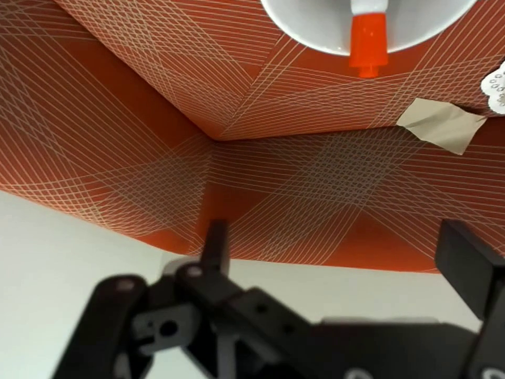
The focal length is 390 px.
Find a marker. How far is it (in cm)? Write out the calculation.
Position in the image: (368, 39)
Edges: (350, 38), (386, 38)
Apparent span = 386 − 350 = 36 px
Real span ≈ 1.9 cm
Depth = focal length × real span / apparent span = 390 × 1.9 / 36 = 20.6 cm
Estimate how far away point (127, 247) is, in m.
1.093
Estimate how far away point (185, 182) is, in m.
1.098
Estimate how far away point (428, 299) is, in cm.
93.3
